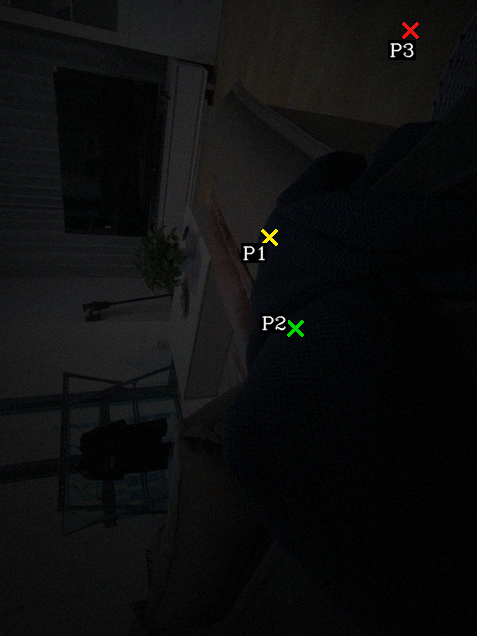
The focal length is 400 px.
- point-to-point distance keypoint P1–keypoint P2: 35 millimeters.
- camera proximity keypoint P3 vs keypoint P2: Keypoint P2.
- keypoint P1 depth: 98 millimeters.
